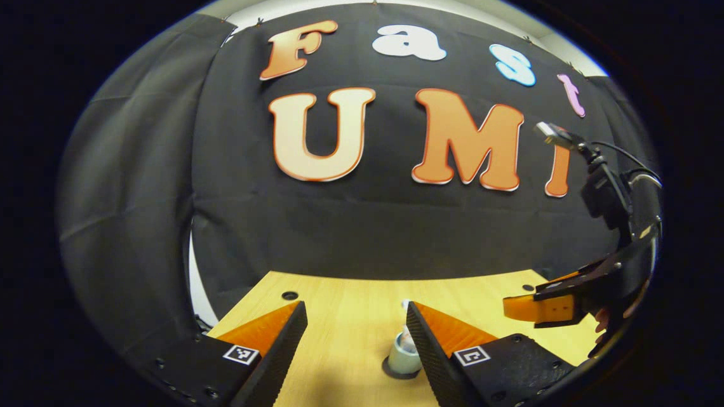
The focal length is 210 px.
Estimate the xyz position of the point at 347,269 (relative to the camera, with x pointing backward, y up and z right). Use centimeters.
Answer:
(-67.0, -26.0, -5.0)

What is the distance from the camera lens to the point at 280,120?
56.1 centimetres

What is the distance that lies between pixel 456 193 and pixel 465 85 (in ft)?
1.35

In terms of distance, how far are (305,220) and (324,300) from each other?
298mm

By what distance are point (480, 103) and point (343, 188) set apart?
545 mm

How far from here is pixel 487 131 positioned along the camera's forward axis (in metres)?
0.51

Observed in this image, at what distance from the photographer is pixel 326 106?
0.55 metres

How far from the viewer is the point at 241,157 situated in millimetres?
583

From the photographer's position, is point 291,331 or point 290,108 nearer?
point 291,331

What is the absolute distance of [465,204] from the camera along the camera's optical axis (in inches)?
22.95

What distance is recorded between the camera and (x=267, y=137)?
22.96 inches

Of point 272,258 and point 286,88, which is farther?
point 272,258

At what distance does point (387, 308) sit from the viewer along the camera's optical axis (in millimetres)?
522

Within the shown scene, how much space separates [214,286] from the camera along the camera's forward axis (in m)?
0.58

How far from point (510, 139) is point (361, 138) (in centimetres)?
48.7

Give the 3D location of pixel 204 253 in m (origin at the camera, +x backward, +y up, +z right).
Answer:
(-0.560, -0.197, -0.582)

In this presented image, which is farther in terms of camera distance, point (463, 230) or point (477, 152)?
point (463, 230)

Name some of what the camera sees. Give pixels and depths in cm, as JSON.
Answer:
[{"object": "dark round coaster", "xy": [390, 368], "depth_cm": 28.9}]
